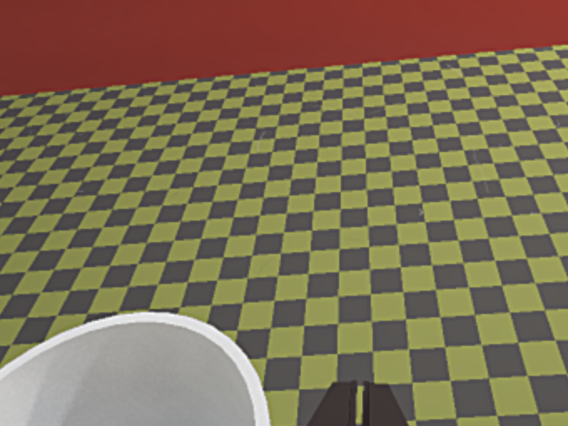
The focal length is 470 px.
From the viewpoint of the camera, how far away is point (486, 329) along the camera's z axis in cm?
19.6

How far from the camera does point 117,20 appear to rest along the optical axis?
579 millimetres

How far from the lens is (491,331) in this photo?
0.195 meters

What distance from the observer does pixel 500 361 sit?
0.604 feet

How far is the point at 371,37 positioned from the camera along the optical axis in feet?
1.795

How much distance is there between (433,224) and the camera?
251mm

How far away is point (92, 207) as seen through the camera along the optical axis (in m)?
0.324

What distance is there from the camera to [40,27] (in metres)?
0.598

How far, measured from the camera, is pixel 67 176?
0.357 meters
